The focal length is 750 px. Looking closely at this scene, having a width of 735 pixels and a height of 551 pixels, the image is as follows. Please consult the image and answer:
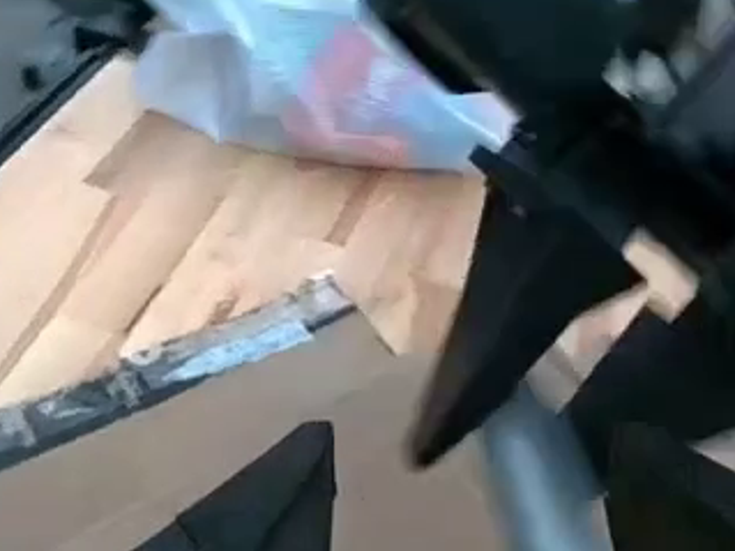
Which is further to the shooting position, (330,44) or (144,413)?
(330,44)

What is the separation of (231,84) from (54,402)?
0.770ft

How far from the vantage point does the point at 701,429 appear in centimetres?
17.7

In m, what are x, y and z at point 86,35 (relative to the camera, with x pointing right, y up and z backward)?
(-0.213, 0.181, -0.591)

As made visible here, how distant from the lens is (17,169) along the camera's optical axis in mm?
492

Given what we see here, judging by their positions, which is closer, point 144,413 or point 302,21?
point 144,413

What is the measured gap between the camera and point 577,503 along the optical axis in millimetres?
165

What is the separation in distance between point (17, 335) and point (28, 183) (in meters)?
0.12

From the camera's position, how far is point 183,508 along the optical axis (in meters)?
0.25

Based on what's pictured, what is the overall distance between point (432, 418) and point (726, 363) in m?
0.07

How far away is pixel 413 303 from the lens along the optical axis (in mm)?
460

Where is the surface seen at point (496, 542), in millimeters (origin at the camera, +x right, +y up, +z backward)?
(46, -94, -257)

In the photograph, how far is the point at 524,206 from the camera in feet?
0.49

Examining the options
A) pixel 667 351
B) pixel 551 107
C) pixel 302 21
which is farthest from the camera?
pixel 302 21

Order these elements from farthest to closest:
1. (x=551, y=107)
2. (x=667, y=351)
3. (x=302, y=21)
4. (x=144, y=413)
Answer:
(x=302, y=21), (x=144, y=413), (x=667, y=351), (x=551, y=107)

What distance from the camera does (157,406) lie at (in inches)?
15.36

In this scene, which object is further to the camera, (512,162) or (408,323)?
(408,323)

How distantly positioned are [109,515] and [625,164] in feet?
0.97

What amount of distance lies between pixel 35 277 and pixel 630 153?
0.38m

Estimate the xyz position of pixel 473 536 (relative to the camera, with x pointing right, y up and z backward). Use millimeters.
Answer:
(37, -92, -257)

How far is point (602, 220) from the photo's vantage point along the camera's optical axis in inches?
5.79

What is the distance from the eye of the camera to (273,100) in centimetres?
50.0
